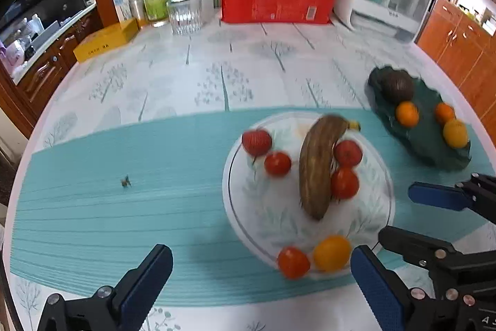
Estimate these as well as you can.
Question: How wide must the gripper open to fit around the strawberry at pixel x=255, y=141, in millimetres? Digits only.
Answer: 31

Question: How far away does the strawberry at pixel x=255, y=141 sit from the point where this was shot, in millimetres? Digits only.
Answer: 218

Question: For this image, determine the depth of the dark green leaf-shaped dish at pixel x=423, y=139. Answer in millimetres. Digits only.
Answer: 263

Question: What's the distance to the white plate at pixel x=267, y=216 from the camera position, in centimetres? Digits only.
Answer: 20.9

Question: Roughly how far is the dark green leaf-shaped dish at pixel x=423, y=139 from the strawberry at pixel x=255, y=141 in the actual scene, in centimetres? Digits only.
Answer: 27.3

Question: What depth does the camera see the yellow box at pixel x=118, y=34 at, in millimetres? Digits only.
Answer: 345

